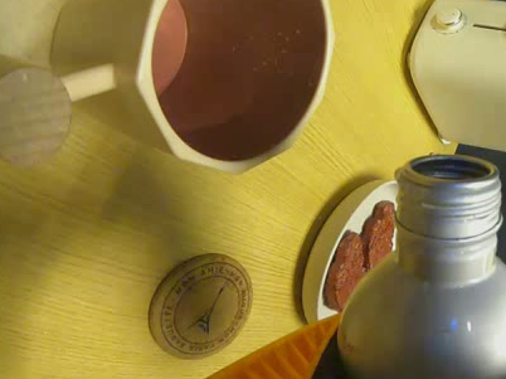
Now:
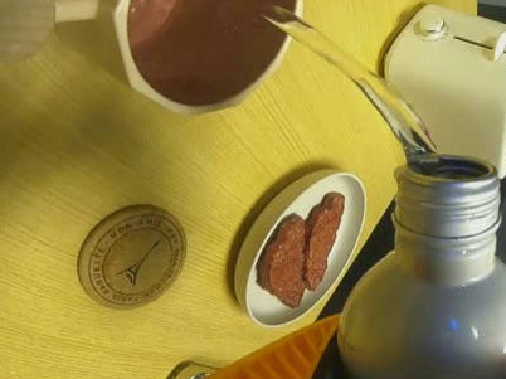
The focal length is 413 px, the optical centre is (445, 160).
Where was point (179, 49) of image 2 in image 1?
[207, 95]
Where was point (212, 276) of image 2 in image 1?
[281, 308]
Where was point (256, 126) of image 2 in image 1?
[296, 153]
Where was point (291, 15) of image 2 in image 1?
[323, 38]
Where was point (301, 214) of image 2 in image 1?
[355, 230]
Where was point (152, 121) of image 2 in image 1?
[195, 173]
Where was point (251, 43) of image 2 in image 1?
[285, 77]
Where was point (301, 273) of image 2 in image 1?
hidden
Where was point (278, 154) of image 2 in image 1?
[323, 175]
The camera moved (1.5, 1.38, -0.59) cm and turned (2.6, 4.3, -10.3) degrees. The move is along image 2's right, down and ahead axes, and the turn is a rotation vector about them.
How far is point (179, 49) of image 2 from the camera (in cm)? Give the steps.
Match in image 1: (207, 95)
Lens distortion: too large to triangulate
Depth ≈ 15.2 cm
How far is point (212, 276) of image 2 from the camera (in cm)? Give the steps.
Match in image 1: (281, 308)
Lens distortion: too large to triangulate
Depth ≈ 29.5 cm
